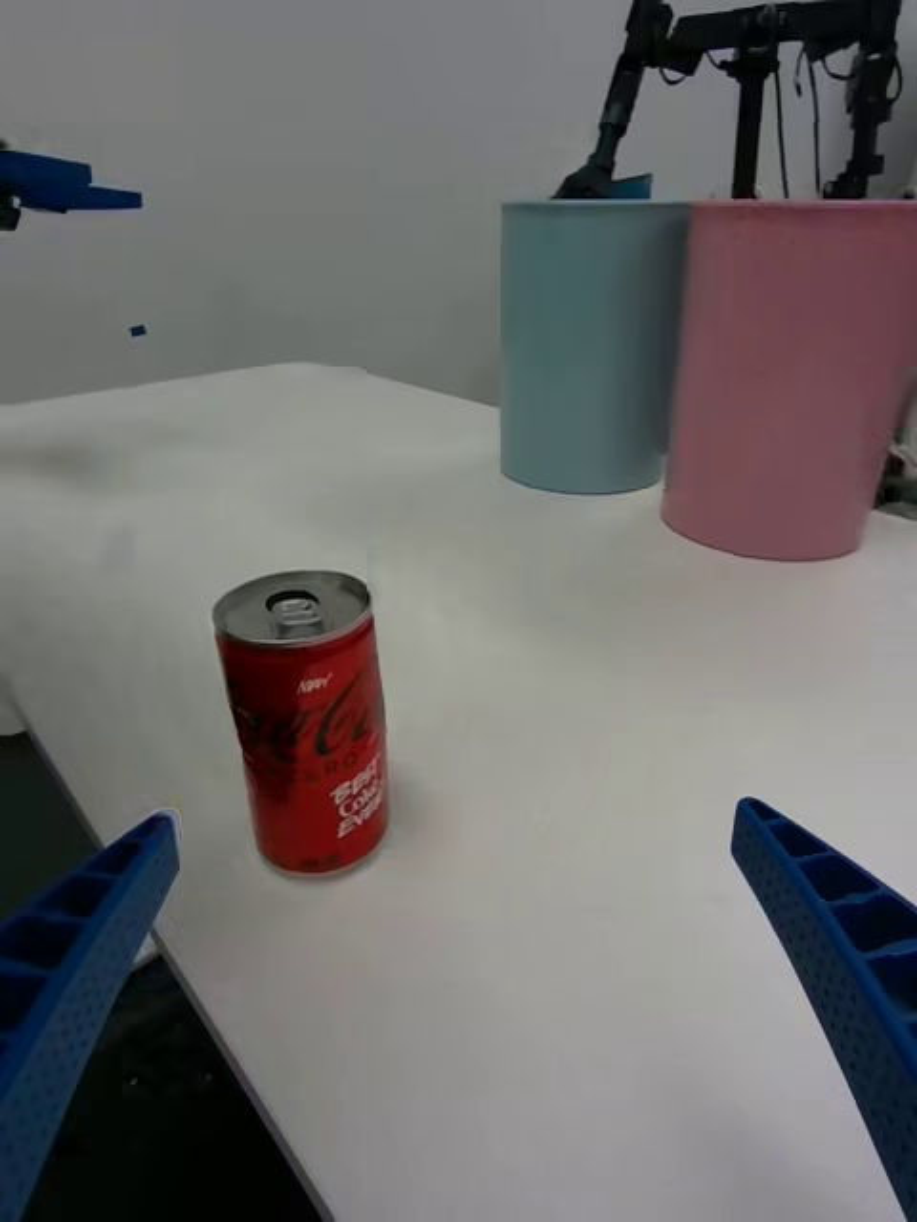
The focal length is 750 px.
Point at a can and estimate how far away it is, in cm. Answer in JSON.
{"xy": [304, 728], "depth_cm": 24.1}
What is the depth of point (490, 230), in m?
1.936
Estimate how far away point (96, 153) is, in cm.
132.0
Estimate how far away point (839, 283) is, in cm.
43.0
